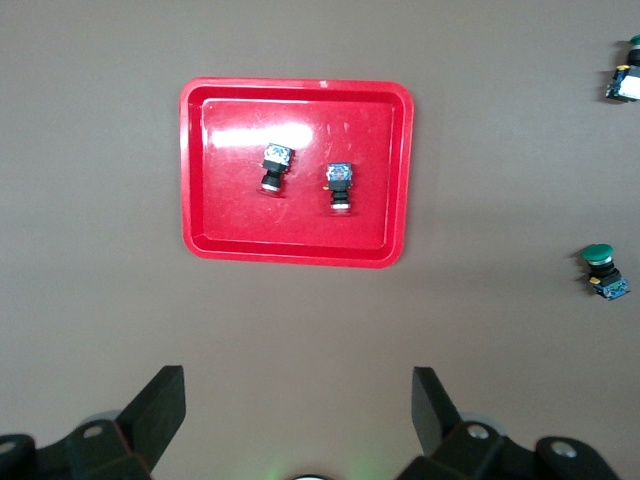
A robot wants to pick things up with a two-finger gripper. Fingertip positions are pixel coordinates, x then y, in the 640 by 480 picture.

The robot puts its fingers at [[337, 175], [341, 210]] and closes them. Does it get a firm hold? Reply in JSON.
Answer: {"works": false, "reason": "too_narrow"}

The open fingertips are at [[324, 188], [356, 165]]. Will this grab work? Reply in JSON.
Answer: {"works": true}

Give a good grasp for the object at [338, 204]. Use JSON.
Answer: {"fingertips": [[322, 189], [357, 188]]}

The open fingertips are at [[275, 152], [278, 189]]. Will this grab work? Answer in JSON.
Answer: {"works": false, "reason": "too_narrow"}

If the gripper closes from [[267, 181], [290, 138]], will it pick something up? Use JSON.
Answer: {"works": false, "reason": "finger_hits_object"}

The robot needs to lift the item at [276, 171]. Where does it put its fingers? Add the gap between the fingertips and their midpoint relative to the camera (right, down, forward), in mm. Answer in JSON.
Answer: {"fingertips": [[258, 166], [294, 175]], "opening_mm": 56, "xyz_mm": [-70, -110, 583]}

